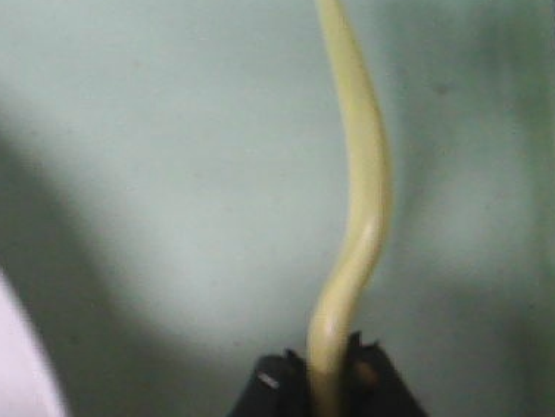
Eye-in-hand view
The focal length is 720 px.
### For this image, is the spot at pixel (124,152) less than 400 mm away from the camera? Return a boolean.
True

### For this image, is the spot at pixel (200,46) less than 200 mm away from the camera? Return a boolean.
True

### For this image, is the spot at pixel (49,118) less than 70 mm away from the camera? Return a boolean.
False

